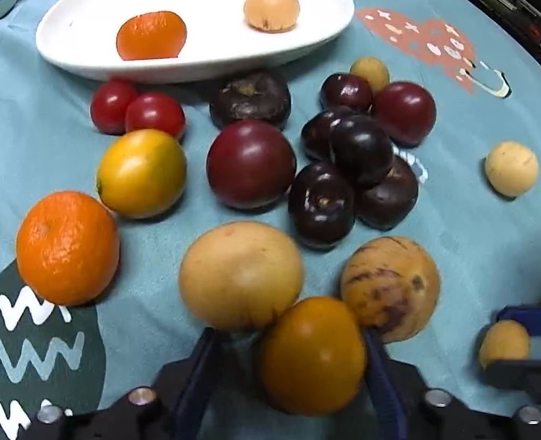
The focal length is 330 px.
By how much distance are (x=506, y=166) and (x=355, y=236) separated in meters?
0.117

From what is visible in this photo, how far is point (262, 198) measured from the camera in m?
0.136

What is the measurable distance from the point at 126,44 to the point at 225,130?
0.313 feet

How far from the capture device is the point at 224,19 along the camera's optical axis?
229mm

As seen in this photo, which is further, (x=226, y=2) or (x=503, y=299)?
(x=226, y=2)

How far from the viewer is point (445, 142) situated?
0.198m

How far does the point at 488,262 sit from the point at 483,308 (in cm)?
3.0

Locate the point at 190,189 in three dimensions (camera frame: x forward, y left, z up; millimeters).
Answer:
(153, 38, 15)

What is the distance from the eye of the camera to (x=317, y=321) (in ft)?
0.317

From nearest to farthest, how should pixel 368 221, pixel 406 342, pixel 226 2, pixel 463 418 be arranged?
1. pixel 463 418
2. pixel 406 342
3. pixel 368 221
4. pixel 226 2

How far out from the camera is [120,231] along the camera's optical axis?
138mm

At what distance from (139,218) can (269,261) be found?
0.076 metres

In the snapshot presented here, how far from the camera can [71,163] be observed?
15.3cm

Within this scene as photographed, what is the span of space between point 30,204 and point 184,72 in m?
0.106

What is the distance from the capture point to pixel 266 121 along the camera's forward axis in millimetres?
162

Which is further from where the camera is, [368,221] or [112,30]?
[112,30]

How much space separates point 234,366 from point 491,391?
12.6 centimetres

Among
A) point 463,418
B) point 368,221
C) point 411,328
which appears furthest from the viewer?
point 368,221

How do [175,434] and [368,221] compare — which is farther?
[368,221]

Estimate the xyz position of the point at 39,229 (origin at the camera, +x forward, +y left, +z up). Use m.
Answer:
(0.100, 0.086, -0.001)

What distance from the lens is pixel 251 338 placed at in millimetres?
122

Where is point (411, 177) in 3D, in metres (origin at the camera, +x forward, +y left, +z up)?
(0.152, -0.069, 0.022)

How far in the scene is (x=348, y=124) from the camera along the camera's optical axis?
0.419 feet
